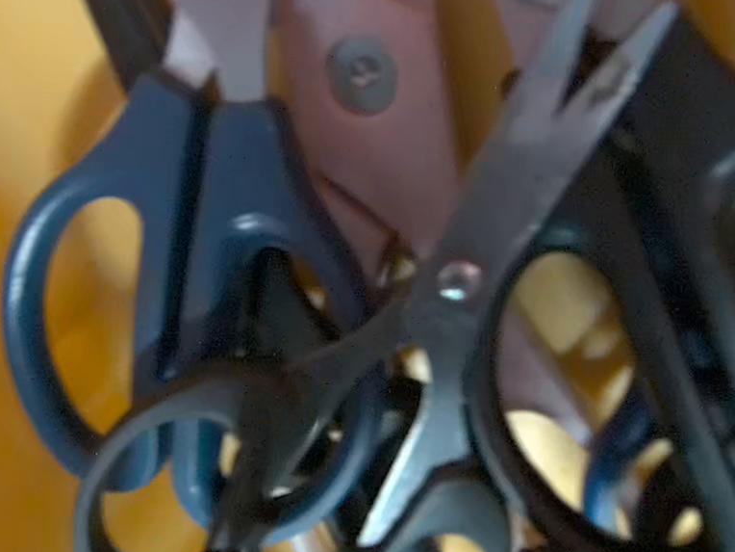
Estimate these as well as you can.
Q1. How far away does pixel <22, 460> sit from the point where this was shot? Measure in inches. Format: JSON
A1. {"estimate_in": 5}

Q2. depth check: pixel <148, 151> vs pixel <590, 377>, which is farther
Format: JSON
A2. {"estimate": "pixel <590, 377>"}

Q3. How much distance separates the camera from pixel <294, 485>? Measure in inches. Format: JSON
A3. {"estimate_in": 4}

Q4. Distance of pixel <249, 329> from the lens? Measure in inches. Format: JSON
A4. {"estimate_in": 4}

